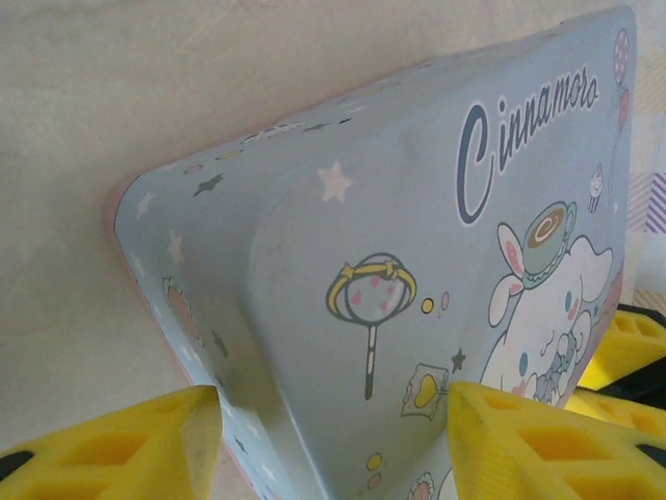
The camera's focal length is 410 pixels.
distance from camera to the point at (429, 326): 0.08 m
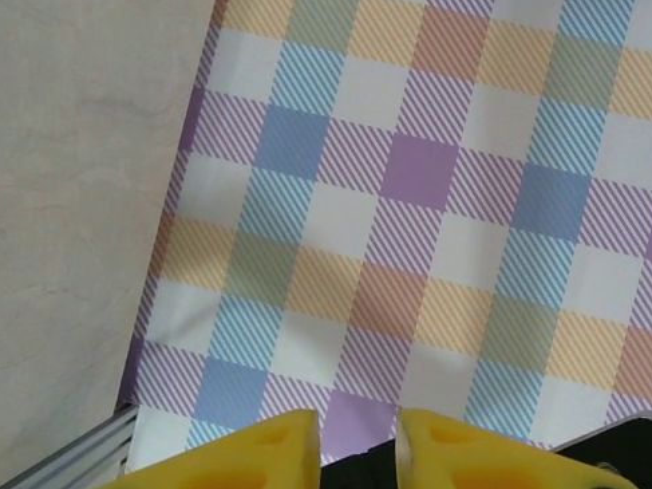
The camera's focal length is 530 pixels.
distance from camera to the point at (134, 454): 0.73 m
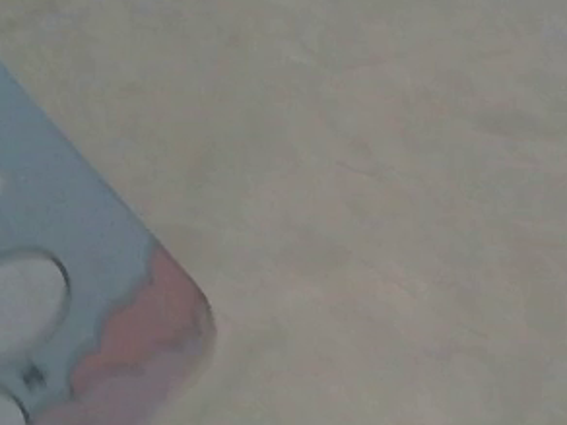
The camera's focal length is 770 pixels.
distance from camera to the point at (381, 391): 0.25 m
